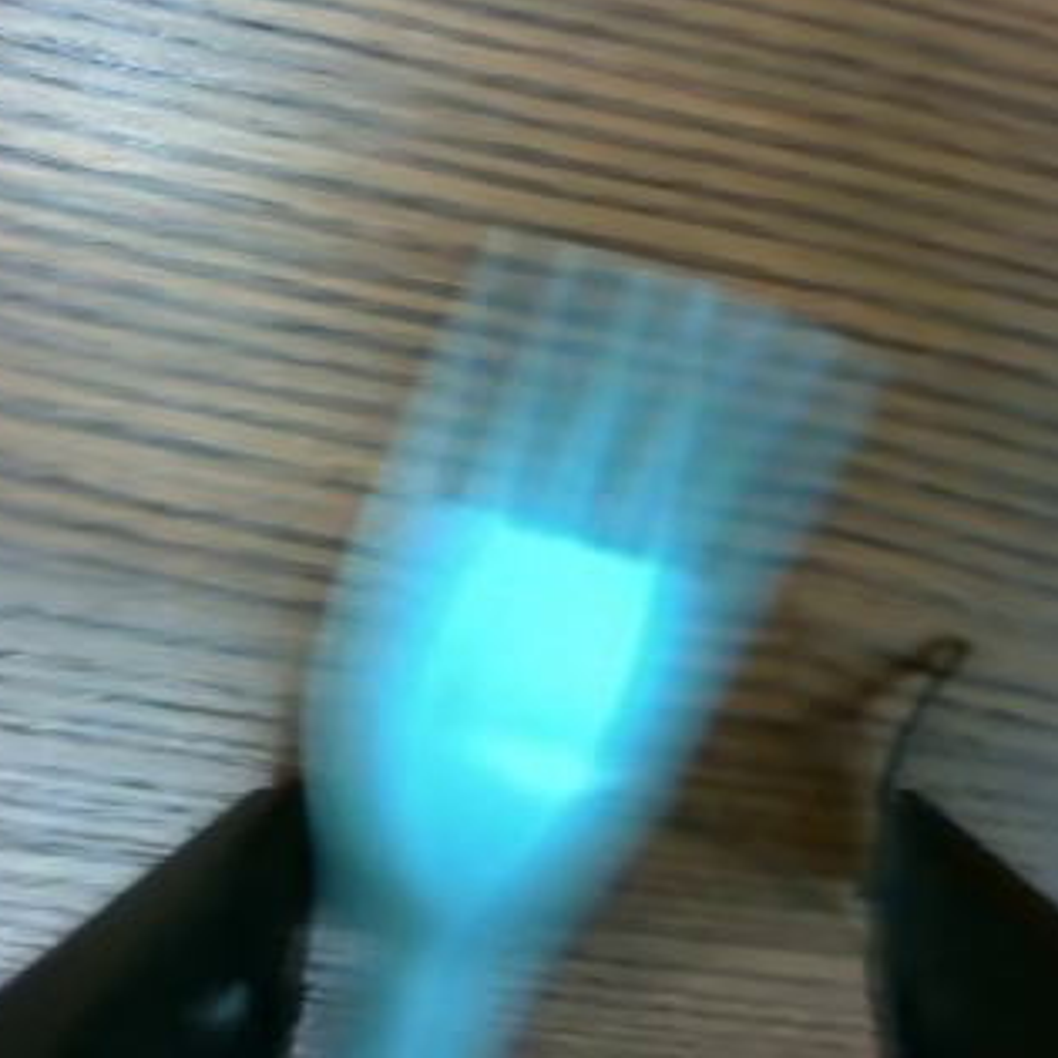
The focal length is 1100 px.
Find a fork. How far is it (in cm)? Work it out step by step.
Pixel: (589, 535)
Edges: (374, 932), (700, 280)
Apparent span = sqrt((700 - 374)^2 + (932 - 280)^2) = 729 px
Real span: about 6.4 cm
Depth = focal length * real span / apparent span = 1100 * 6.4 / 729 = 9.7 cm
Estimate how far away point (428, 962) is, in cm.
9.8
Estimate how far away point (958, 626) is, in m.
0.096
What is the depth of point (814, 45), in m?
0.085
